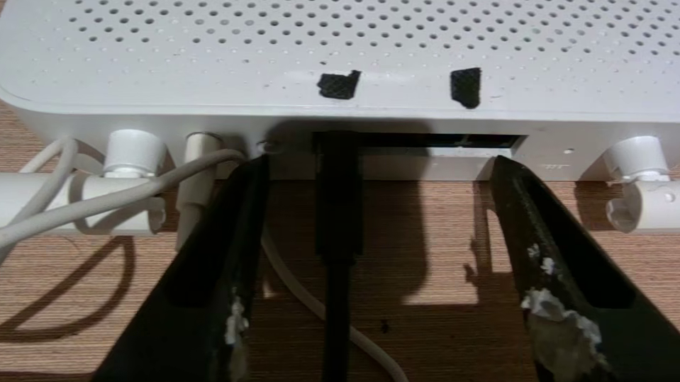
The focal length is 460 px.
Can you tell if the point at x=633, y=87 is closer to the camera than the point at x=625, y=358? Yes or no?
No.

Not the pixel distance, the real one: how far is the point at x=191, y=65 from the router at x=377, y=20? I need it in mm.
Approx. 46 mm.

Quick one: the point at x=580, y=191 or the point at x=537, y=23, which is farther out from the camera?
The point at x=580, y=191.

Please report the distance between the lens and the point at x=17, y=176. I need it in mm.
Approx. 104 mm.

